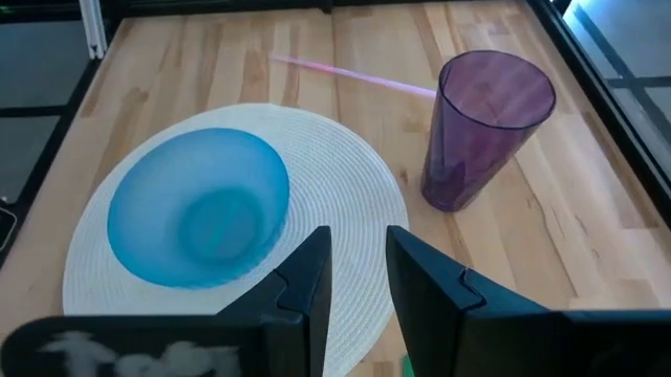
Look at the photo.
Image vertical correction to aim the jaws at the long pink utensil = up
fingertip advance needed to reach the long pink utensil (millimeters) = 420
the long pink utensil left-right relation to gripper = right
